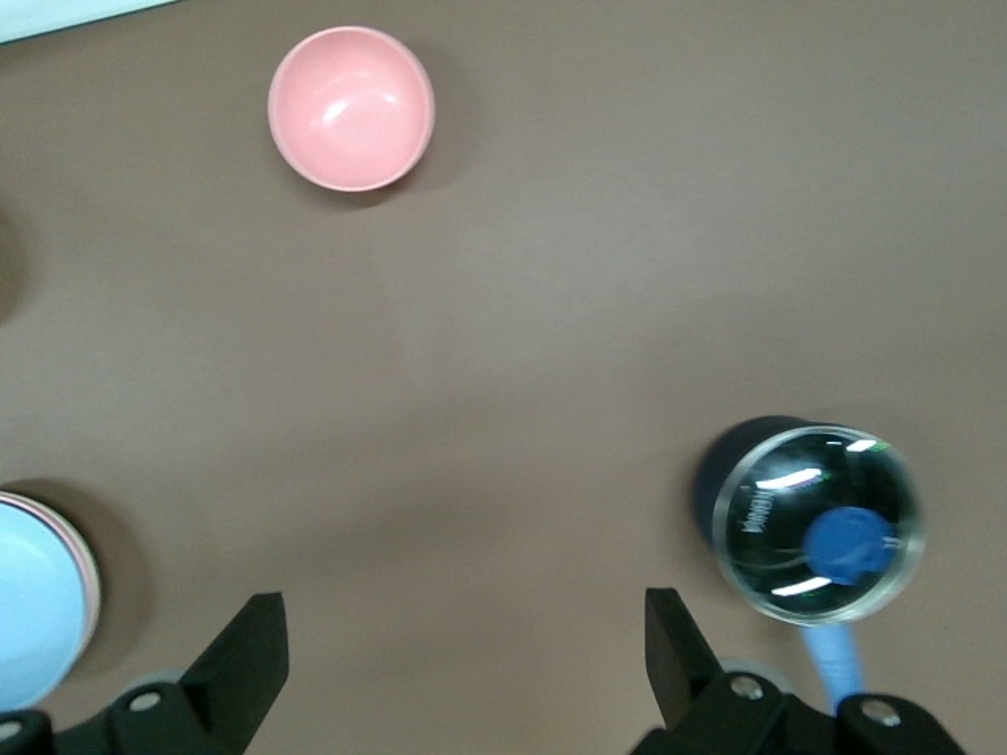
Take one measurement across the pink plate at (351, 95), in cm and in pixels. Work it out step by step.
Real span ≈ 14.0 cm
Edge pixels: (268, 109), (433, 109)
Span in the image = 433 - 268 = 165 px
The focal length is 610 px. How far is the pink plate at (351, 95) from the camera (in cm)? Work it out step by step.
Distance = focal length * real span / span in the image = 610 * 14.0 / 165 = 51.8 cm
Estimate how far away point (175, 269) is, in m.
0.575
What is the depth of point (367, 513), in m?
0.597
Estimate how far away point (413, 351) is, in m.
0.582
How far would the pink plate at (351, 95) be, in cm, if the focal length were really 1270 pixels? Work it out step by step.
Distance = focal length * real span / span in the image = 1270 * 14.0 / 165 = 107.8 cm
